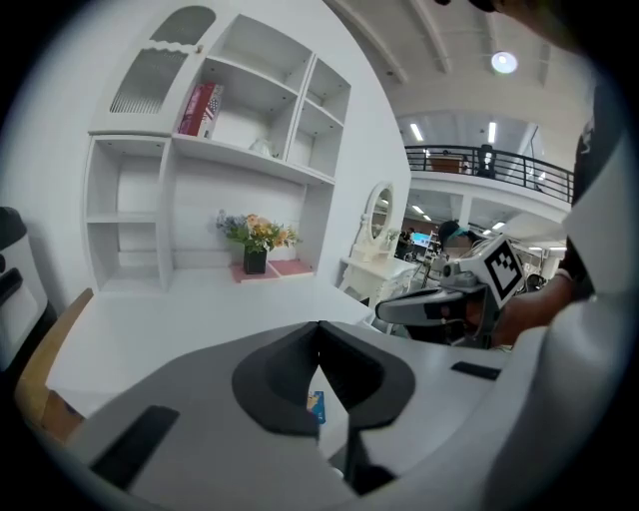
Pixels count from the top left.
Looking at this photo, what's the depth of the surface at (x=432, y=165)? 3.158 m
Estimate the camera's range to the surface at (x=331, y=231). 1.171 m
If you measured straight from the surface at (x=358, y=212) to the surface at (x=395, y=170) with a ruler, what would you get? 0.920 m
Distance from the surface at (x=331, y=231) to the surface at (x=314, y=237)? 0.356 m
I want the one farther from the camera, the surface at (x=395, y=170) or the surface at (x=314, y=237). the surface at (x=395, y=170)
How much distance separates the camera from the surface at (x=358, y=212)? 1.336 m
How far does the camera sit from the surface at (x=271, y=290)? 0.594 m
